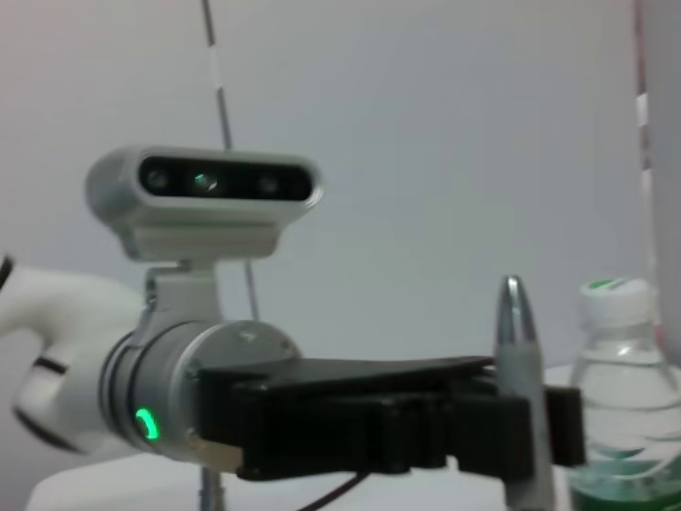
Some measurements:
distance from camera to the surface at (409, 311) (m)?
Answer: 0.824 m
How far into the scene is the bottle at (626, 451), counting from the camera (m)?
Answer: 0.387 m
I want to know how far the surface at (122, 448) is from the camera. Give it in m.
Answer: 0.803 m
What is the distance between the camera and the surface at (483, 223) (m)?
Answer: 0.817 m
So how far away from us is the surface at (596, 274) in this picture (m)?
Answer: 0.843 m
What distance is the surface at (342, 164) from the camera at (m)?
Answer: 0.788 m
